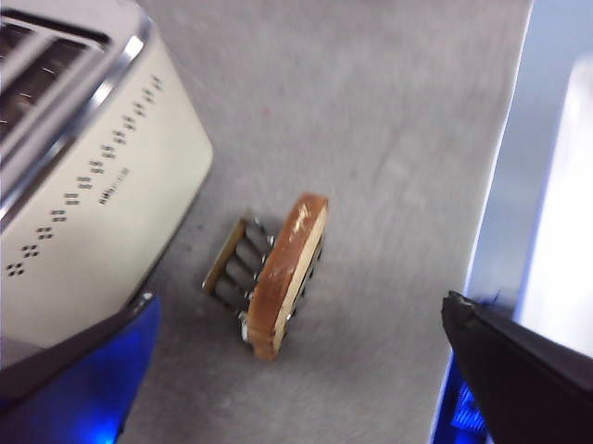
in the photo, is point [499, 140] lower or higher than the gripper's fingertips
Higher.
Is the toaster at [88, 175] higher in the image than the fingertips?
Yes.
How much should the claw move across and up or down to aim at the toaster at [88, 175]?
Left 14.3 centimetres, up 0.2 centimetres.
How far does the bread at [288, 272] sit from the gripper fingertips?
11.4 centimetres.
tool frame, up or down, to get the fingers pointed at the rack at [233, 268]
Down.
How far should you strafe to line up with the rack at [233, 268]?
Left 6.1 centimetres.
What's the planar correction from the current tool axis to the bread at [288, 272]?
Left 0.9 centimetres, down 4.2 centimetres.
